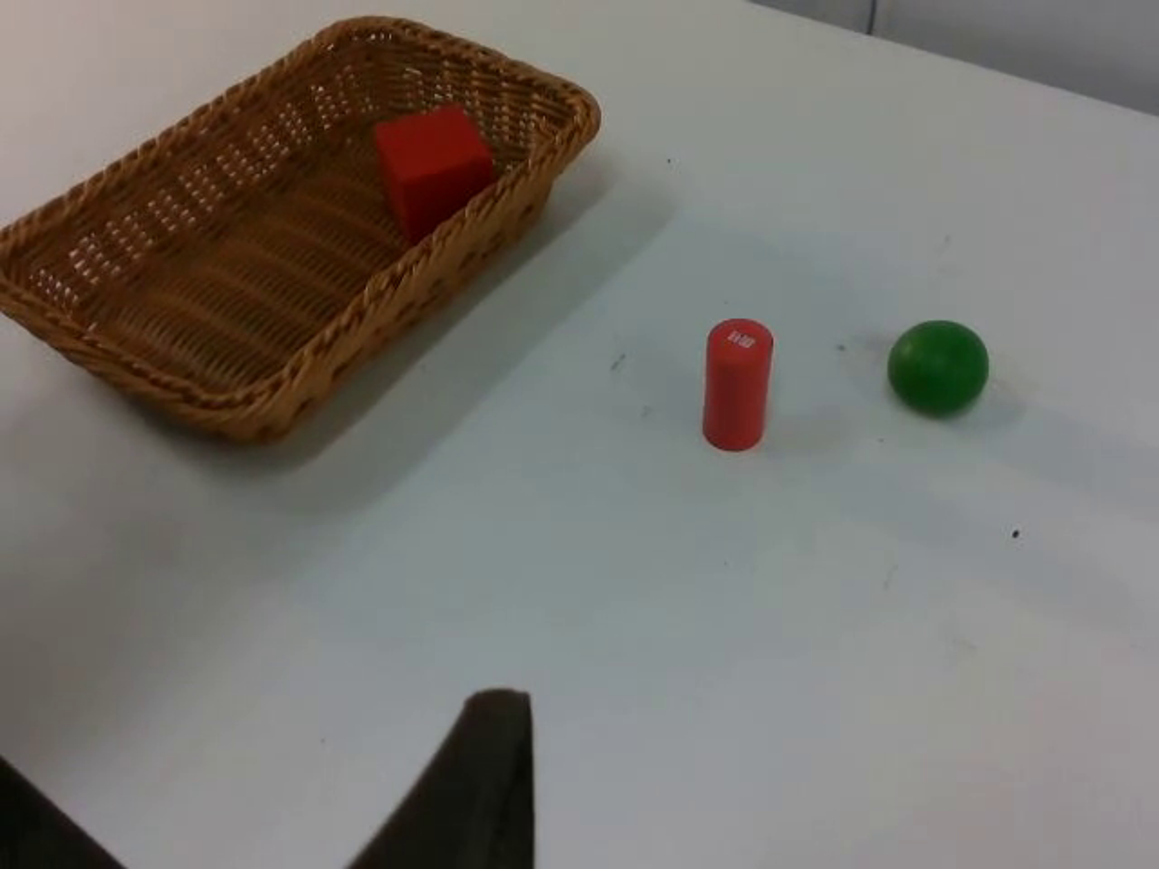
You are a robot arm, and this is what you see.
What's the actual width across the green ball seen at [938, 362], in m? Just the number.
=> 0.043
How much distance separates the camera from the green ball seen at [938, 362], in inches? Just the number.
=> 19.9
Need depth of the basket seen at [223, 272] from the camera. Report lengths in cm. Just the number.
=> 60.9
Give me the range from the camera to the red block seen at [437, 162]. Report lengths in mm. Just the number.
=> 574
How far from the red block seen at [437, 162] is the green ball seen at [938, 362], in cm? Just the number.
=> 27.1
